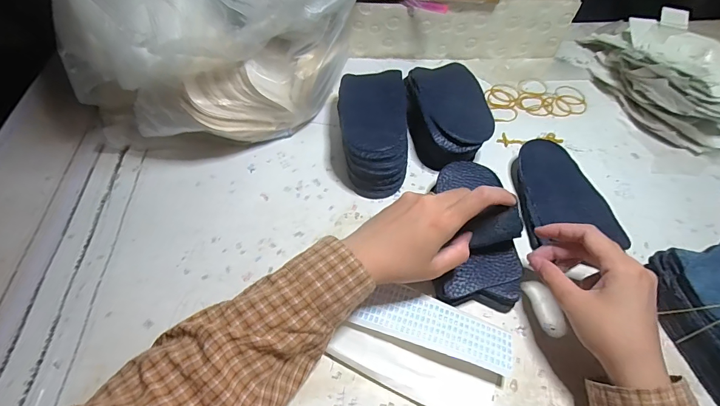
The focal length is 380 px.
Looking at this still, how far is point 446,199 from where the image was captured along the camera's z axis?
310 mm

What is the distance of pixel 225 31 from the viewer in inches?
13.78

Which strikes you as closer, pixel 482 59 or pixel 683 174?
pixel 683 174

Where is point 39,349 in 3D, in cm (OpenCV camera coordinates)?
(-28.5, 13.0, 33.6)

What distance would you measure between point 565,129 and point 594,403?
342 millimetres

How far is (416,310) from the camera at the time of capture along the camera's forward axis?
34.5cm

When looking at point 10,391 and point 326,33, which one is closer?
point 10,391

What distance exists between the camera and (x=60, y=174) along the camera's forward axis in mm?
447

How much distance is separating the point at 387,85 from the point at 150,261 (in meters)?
0.327

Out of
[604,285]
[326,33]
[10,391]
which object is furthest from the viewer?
[326,33]

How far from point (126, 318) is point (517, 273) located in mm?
370

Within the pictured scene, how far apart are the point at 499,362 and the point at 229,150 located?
0.380 m

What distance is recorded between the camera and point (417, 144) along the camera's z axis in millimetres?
494

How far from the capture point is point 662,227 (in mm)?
421

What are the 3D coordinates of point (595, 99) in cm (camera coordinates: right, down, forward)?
(33.5, -14.7, 53.6)

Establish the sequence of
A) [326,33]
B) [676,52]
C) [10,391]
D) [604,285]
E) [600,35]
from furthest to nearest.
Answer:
[600,35], [676,52], [326,33], [10,391], [604,285]

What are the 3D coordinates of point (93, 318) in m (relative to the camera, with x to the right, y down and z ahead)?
(-0.249, 0.108, 0.353)

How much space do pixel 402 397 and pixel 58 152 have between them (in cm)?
49.0

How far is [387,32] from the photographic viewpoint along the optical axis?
542 mm

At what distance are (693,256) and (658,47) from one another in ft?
1.148

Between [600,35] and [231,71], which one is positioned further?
[600,35]

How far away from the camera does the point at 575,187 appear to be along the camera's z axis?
0.418 metres

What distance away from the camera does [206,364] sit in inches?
10.07
